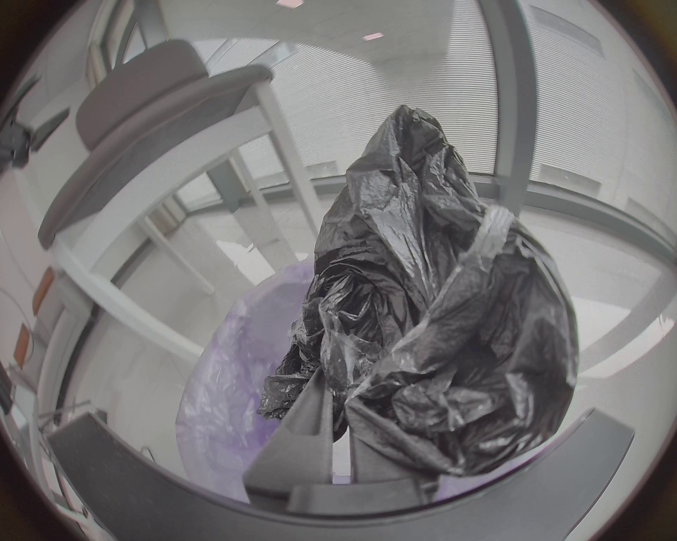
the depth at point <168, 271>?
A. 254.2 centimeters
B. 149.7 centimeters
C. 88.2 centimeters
C. 88.2 centimeters
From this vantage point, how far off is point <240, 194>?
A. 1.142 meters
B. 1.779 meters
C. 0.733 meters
A. 1.142 meters
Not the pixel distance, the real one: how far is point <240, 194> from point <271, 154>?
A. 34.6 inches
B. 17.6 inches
B. 17.6 inches
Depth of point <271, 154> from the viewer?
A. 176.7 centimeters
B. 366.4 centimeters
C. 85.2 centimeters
C. 85.2 centimeters
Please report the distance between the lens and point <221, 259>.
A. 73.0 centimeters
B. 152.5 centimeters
A. 73.0 centimeters
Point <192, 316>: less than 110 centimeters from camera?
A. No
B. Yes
B. Yes
